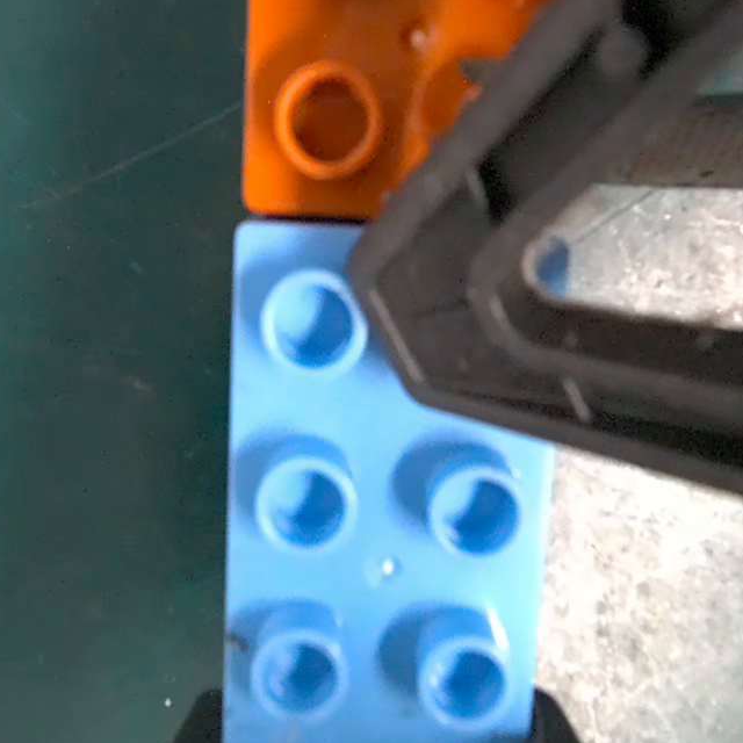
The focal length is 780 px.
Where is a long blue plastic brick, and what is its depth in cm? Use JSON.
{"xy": [391, 502], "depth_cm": 8.2}
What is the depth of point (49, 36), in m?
0.119
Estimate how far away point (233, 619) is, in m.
0.083
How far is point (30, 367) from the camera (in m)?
0.124
